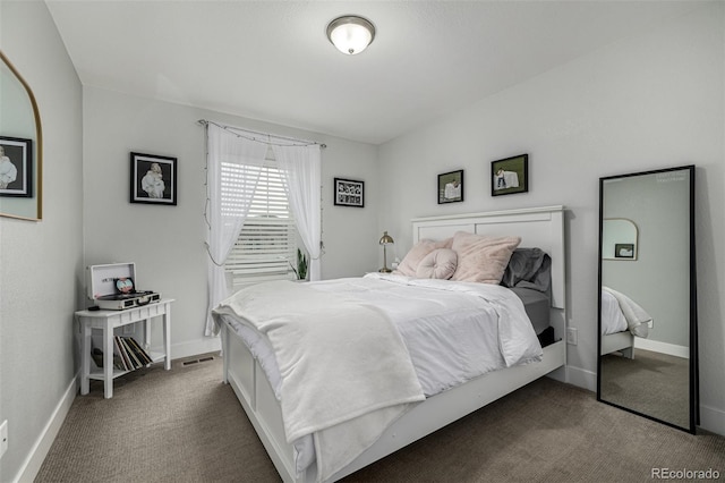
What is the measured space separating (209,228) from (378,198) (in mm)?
2277

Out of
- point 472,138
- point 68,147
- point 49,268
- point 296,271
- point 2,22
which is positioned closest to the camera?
point 2,22

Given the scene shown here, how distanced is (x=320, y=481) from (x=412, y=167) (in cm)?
349

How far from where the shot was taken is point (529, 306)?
234cm

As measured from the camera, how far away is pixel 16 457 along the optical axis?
1389 millimetres

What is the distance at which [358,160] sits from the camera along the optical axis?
14.6ft

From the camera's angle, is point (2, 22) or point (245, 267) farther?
point (245, 267)

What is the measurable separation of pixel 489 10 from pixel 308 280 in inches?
121

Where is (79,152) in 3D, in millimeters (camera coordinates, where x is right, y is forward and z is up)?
(-2355, 2678, 741)

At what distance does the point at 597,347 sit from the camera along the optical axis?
7.73 ft

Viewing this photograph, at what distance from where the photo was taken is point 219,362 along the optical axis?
307 centimetres

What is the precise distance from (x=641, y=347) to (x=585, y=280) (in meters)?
0.55

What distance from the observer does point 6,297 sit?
4.37 ft

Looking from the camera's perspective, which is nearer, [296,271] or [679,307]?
[679,307]

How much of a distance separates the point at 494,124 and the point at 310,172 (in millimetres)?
2121

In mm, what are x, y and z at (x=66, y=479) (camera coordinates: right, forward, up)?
(-1410, 1530, -1130)

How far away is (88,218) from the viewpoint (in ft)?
9.27

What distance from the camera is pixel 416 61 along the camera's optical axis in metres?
2.50

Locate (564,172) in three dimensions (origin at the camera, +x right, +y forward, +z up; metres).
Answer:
(1.64, 2.61, 0.56)

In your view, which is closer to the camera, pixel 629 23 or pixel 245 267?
pixel 629 23

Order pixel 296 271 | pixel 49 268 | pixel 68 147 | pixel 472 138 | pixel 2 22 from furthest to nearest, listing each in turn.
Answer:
pixel 296 271, pixel 472 138, pixel 68 147, pixel 49 268, pixel 2 22

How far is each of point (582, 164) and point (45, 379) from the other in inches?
149

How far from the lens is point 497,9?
1.95 m
